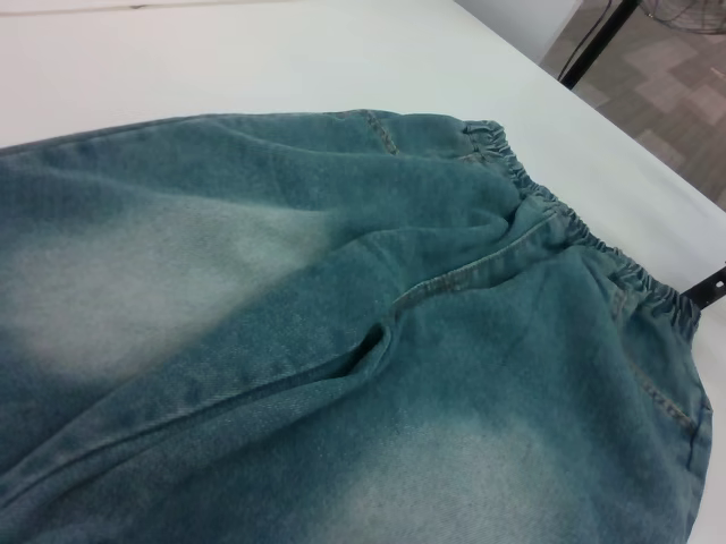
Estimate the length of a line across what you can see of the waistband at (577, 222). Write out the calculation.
Real span ≈ 22.5 cm
Opposite edges: (468, 122), (695, 332)
Span in pixels = √((695 − 468)² + (332 − 122)²) = 309 px
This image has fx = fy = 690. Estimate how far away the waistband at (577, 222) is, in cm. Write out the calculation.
Distance from the camera = focal length × real span ÷ span in pixels = 690 × 22.5 ÷ 309 = 50.2 cm
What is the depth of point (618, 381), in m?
0.395
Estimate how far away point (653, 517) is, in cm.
34.5
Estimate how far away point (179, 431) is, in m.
0.244
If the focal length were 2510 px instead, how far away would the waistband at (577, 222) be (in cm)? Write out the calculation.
Distance from the camera = focal length × real span ÷ span in pixels = 2510 × 22.5 ÷ 309 = 182.8 cm
